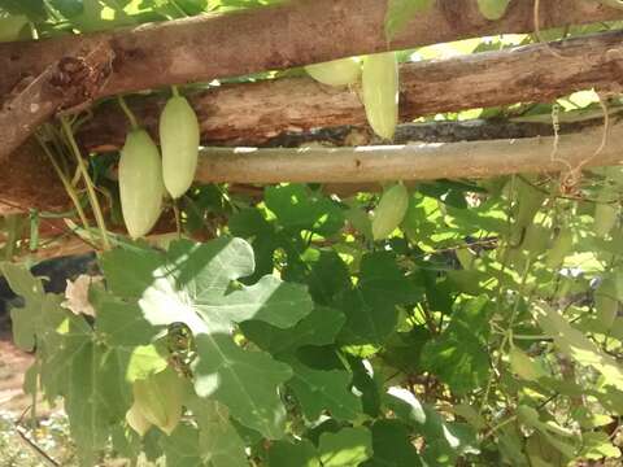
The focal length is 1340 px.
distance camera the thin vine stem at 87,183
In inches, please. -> 27.6 in
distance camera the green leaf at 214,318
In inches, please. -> 23.7 in
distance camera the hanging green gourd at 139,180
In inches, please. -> 26.7 in
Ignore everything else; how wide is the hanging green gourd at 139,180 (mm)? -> 21 mm
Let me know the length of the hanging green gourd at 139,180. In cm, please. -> 7.1 cm
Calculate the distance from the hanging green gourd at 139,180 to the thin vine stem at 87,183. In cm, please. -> 3.9 cm
